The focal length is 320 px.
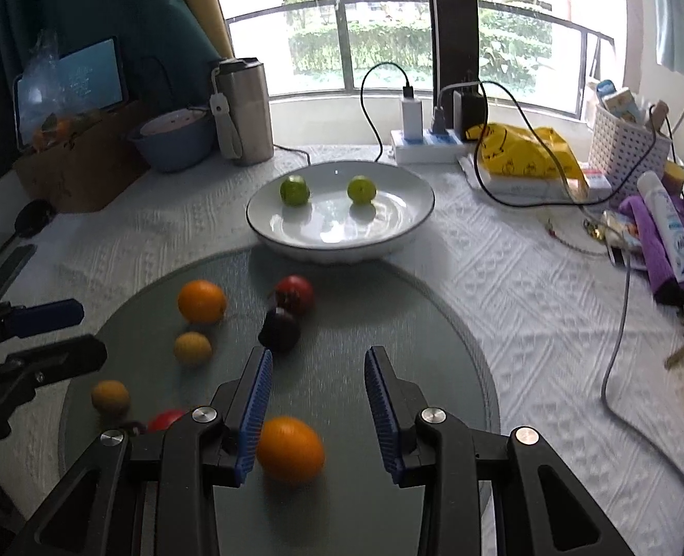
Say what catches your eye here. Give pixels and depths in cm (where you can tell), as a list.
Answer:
- smaller yellow fruit [191,347]: 18.8 cm
- large orange [201,301]: 21.0 cm
- bench [503,295]: 22.6 cm
- red fruit [294,292]: 21.1 cm
- round grey-green glass mat [399,337]
- white plate [415,223]

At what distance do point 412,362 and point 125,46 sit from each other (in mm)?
712

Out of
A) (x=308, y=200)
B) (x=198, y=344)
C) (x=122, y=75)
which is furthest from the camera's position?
(x=122, y=75)

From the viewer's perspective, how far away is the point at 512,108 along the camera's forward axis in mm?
1499

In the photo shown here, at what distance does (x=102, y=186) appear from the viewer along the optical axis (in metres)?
0.392

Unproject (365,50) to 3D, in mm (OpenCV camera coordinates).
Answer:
(166, -1325, 1525)

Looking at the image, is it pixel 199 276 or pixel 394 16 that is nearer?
pixel 199 276

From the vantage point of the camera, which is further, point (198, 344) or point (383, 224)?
point (383, 224)

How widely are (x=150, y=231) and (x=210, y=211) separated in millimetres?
81

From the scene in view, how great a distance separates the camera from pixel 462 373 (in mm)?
182

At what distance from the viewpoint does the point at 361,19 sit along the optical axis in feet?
4.528

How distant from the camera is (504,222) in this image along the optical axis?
0.292 m

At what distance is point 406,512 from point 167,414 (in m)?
0.138

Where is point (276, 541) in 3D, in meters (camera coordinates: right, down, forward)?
(-0.029, 0.134, 0.118)

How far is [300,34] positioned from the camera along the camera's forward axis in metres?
1.488

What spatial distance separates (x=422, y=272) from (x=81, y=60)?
69.6 centimetres

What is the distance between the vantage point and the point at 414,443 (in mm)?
73

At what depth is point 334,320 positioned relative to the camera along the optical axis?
0.732 feet
